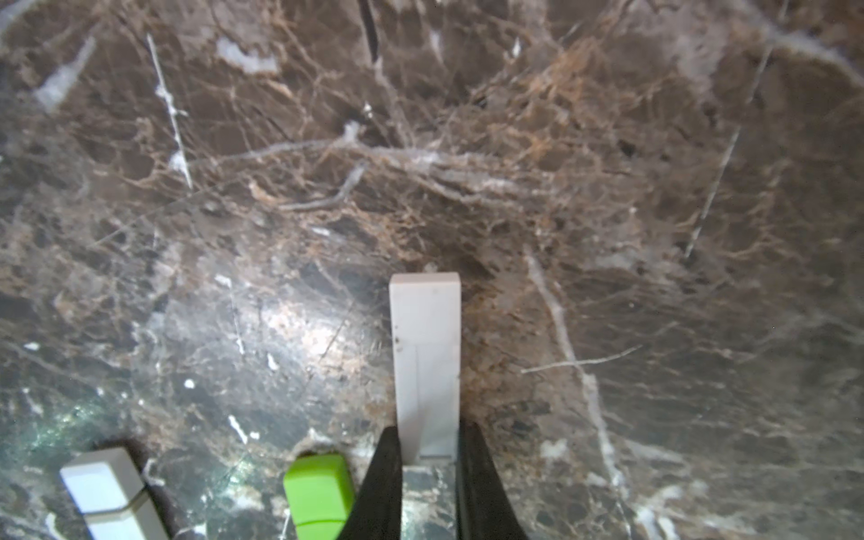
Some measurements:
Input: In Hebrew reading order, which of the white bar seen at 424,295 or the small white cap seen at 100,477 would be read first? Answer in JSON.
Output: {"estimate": "the white bar"}
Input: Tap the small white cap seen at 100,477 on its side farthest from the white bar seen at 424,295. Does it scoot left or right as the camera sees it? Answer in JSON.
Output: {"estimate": "right"}
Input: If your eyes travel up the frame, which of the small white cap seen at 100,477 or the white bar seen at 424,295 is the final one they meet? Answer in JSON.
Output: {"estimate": "the white bar"}
